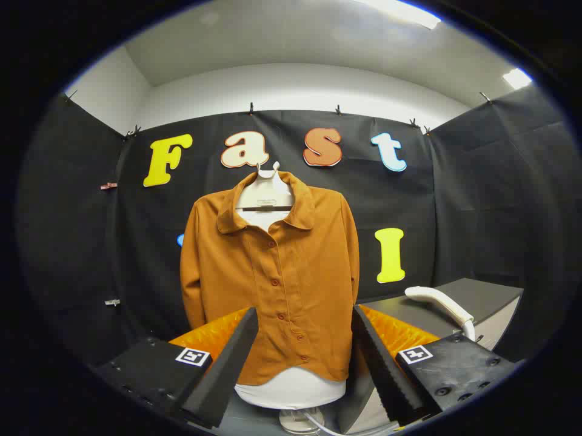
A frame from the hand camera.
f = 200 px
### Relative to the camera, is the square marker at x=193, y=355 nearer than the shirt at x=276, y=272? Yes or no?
yes

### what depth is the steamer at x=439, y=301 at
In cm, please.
35.5

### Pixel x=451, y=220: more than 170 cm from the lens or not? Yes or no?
no

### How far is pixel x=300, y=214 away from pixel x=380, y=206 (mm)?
675

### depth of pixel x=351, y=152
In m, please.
0.966

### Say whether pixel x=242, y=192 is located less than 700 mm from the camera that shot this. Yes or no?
yes

